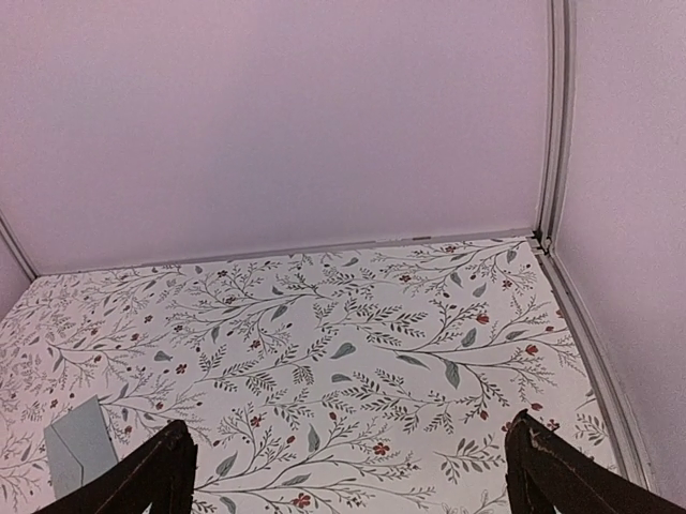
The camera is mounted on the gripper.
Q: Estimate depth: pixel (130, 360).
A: about 45.5 cm
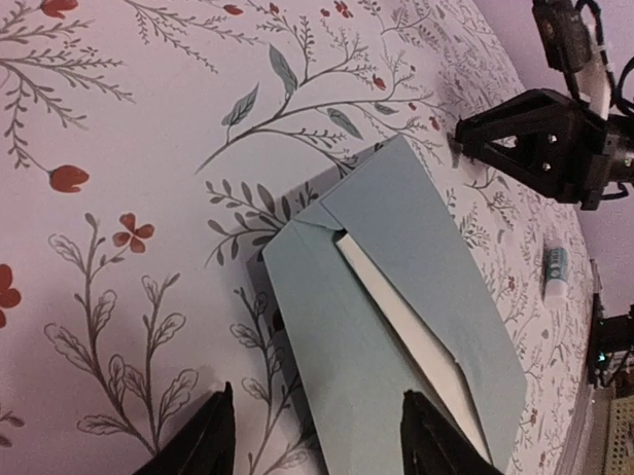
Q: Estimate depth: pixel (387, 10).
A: about 24.0 cm
